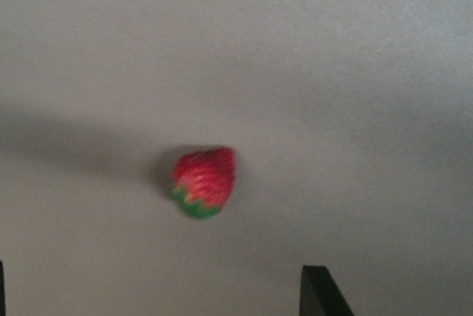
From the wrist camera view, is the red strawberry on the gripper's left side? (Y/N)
N
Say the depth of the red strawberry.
approximately 9.5 inches
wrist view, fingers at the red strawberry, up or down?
up
